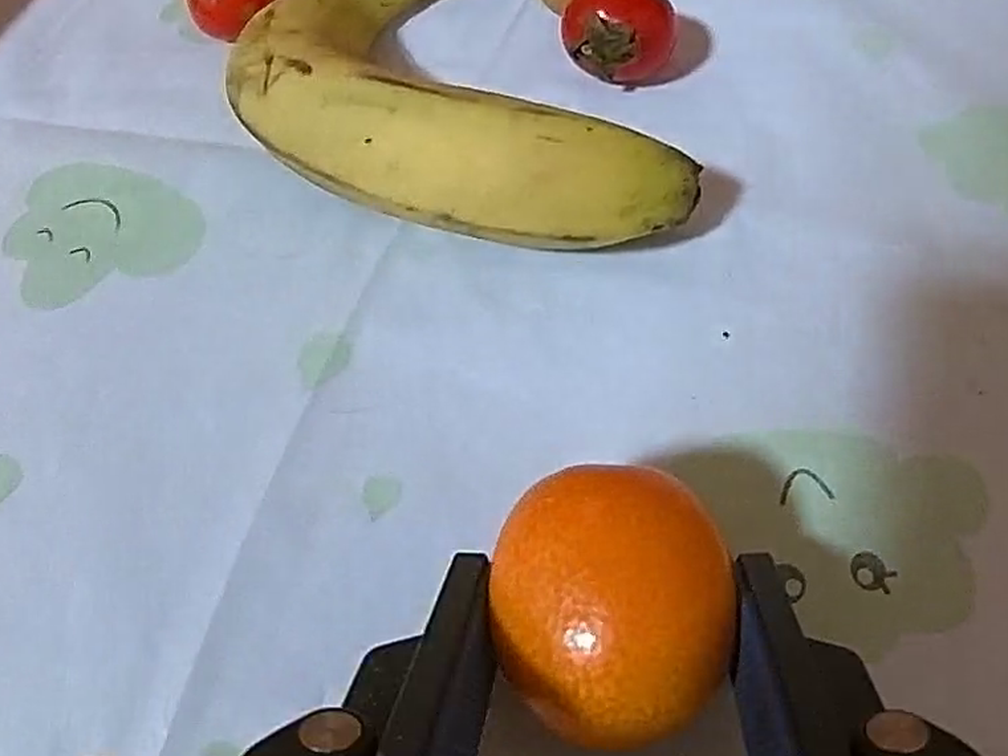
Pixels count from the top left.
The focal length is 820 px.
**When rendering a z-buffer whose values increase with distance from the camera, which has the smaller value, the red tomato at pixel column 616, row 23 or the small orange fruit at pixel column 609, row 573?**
the small orange fruit

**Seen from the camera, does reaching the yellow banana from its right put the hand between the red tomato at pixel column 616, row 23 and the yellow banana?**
yes

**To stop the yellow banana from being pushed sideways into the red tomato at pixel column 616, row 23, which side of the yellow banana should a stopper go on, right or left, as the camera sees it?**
right

